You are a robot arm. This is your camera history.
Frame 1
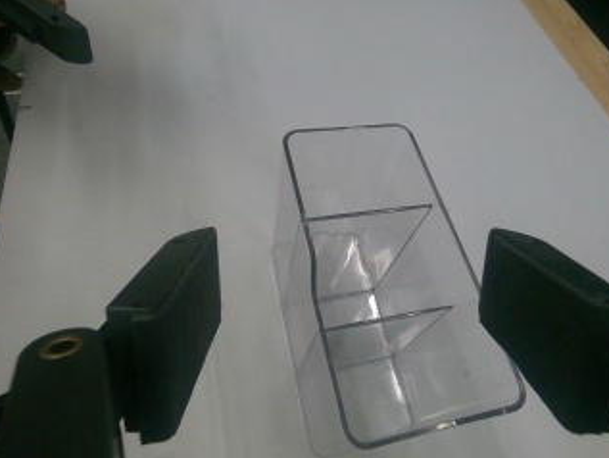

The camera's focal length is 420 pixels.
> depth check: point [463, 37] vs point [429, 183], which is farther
Point [463, 37].
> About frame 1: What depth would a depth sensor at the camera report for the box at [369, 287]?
26.5 cm.
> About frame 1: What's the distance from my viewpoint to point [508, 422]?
23.5 cm.
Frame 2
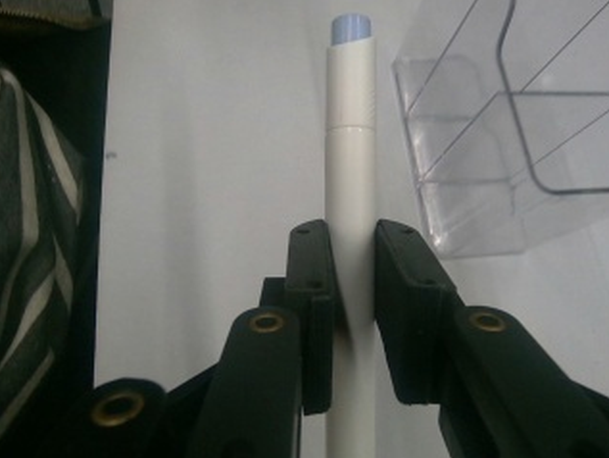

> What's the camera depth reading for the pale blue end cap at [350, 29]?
8.7 cm.
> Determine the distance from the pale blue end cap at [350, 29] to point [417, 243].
4.7 cm.
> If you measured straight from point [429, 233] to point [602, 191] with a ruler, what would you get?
9.1 cm.
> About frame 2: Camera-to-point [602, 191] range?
13.9 cm.
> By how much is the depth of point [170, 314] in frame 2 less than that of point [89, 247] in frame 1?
6.1 cm.
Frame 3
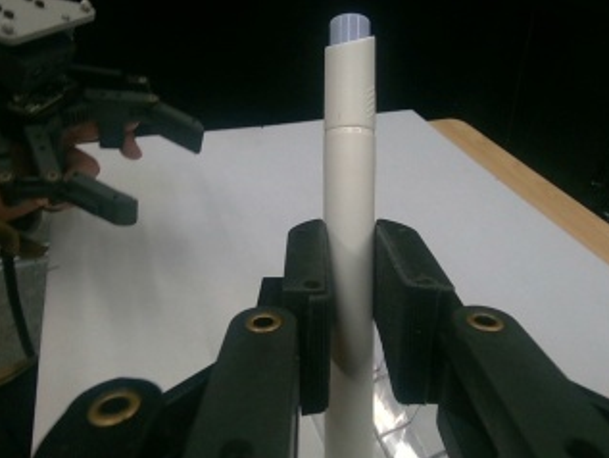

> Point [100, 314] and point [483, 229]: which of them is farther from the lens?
Point [483, 229].
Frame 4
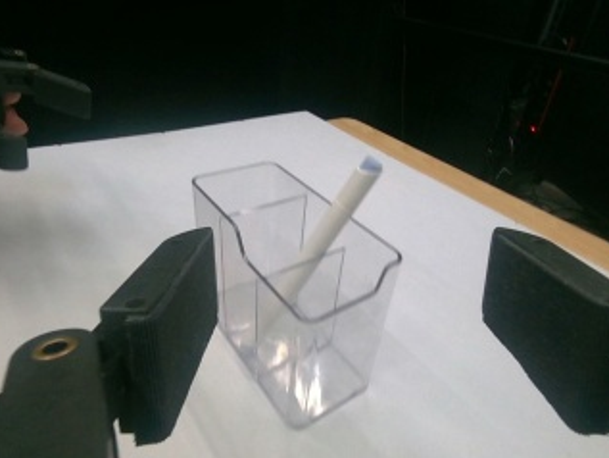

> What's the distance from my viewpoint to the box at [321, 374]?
21.6 cm.
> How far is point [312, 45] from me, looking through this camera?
105.8 cm.
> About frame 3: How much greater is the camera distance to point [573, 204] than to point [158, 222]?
12.5 cm.
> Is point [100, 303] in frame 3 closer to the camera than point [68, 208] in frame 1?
No.
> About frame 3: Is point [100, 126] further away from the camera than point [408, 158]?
No.
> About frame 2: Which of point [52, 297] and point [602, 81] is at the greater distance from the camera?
Point [52, 297].
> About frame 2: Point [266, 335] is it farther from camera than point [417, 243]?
No.
